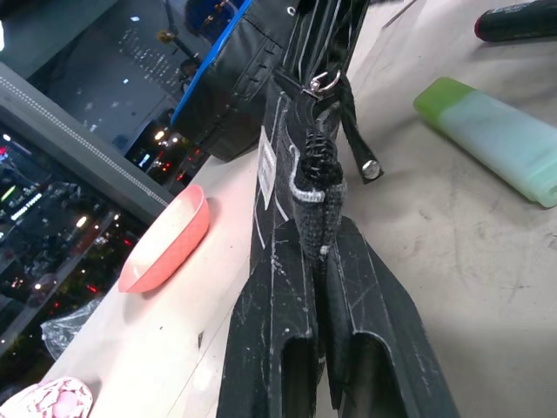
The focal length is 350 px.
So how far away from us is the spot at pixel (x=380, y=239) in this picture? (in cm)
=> Approx. 17.3 cm
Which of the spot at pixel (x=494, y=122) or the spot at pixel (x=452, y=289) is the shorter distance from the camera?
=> The spot at pixel (x=452, y=289)
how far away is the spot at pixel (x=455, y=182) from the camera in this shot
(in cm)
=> Approx. 16.2 cm
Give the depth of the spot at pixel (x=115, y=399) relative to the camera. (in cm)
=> Approx. 28.5 cm
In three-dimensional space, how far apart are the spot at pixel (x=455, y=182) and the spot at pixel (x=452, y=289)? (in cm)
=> Approx. 5.7 cm
